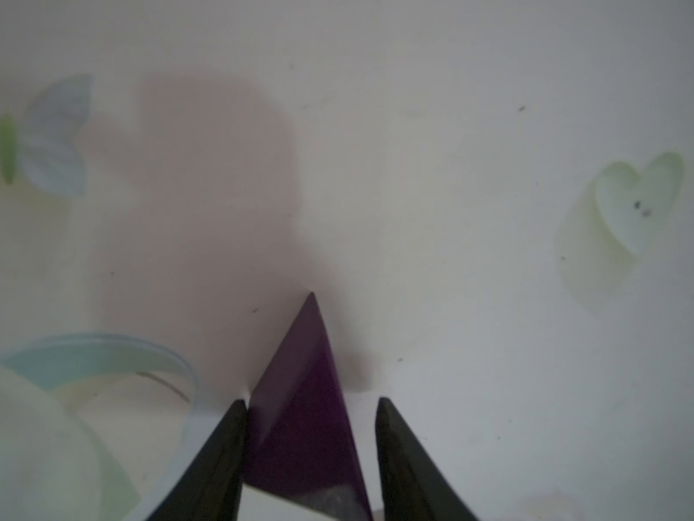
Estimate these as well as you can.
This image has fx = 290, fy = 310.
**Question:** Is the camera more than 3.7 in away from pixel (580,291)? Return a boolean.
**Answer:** True

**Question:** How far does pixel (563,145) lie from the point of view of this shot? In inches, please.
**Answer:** 4.2

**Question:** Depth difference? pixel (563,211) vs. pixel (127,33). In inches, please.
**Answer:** 1.6

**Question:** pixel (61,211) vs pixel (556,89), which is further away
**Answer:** pixel (556,89)

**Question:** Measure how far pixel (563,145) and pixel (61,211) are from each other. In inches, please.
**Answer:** 6.3

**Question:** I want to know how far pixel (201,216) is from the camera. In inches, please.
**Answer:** 3.3

